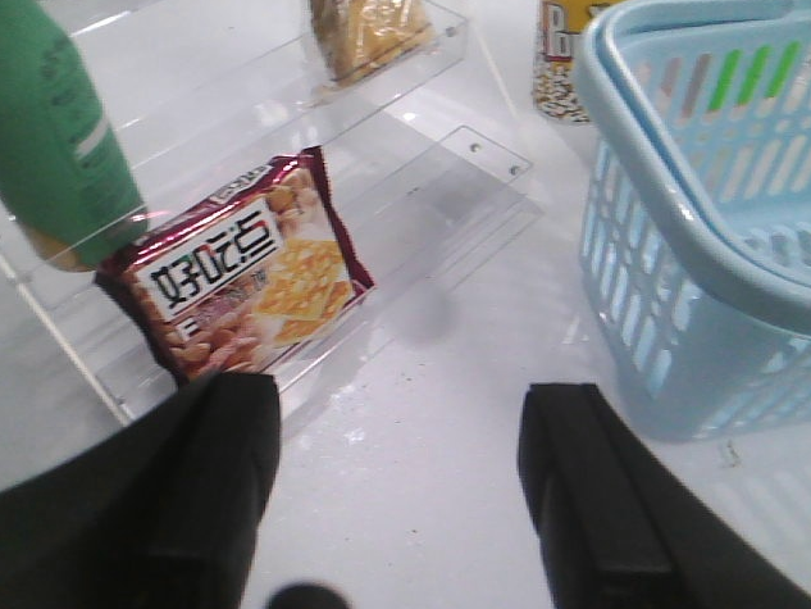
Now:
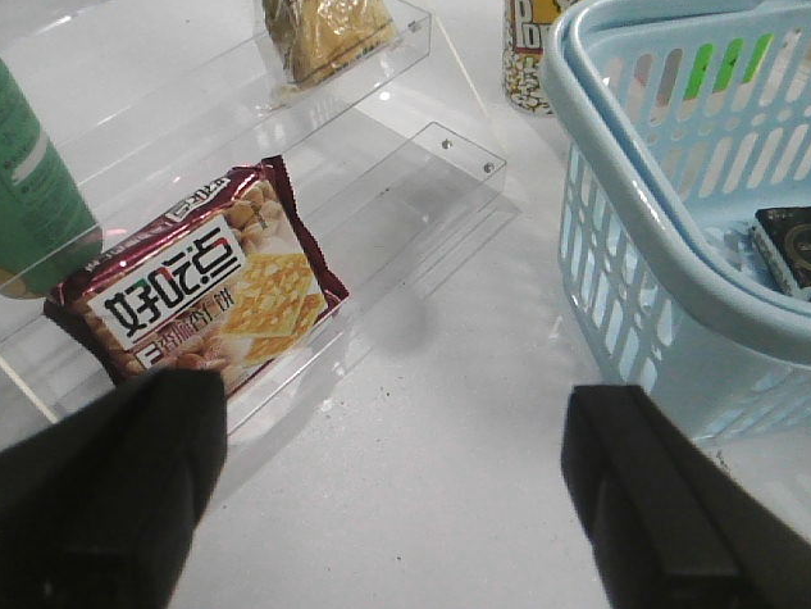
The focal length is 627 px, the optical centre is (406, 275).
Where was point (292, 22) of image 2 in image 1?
[337, 22]
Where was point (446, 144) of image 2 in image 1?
[474, 147]
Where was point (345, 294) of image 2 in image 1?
[371, 284]
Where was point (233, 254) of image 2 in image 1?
[271, 237]
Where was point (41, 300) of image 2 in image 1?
[91, 273]
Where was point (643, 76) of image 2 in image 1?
[670, 83]
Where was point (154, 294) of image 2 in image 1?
[196, 269]
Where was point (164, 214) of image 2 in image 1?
[209, 197]
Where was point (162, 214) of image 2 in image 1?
[206, 197]
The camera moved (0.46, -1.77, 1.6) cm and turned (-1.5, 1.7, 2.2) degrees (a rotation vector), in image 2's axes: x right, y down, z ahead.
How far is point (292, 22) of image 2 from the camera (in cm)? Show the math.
In image 1: (337, 22)
Lens distortion: small
With the camera's turn undone = (337, 22) rotated by (1.5, -1.7, -2.2) degrees = (307, 5)
Parallax in y = 5 − 22 = -17 px
Pixels from centre = 5 − 275 = -270 px
Depth = (focal length × move down − pixels from centre × move ahead) ÷ parallax = (627 × (-1.77) − (-270) × 1.6) ÷ (-17) = (-1109.79 − (-432)) ÷ (-17) = -677.79 ÷ (-17) = 39.9 cm
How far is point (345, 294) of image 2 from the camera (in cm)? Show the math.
In image 1: (371, 284)
Lens distortion: small
With the camera's turn undone = (371, 284) rotated by (1.5, -1.7, -2.2) degrees = (352, 269)
Parallax in y = 269 − 294 = -25 px
Pixels from centre = 269 − 275 = -6 px
Depth = (focal length × move down − pixels from centre × move ahead) ÷ parallax = (627 × (-1.77) − (-6) × 1.6) ÷ (-25) = (-1109.79 − (-9.6)) ÷ (-25) = -1100.19 ÷ (-25) = 44.0 cm
